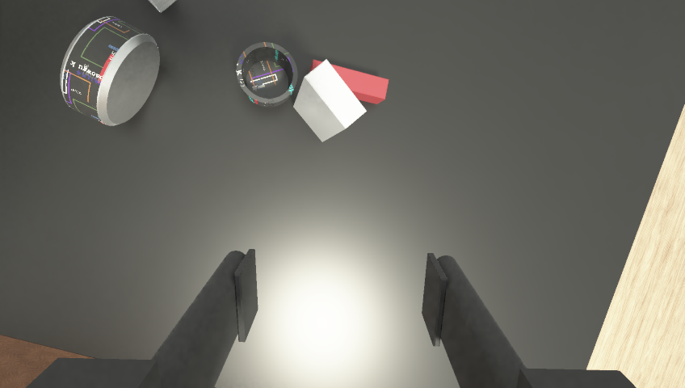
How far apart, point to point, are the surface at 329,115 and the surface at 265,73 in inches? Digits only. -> 5
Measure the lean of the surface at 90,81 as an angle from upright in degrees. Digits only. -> 69
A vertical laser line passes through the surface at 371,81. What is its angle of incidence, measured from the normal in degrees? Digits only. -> 0
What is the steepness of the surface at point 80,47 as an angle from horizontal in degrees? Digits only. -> 5
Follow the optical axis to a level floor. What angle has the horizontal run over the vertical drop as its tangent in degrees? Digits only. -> 12
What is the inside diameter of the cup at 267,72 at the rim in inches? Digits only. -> 2
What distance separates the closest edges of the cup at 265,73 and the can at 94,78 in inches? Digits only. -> 3
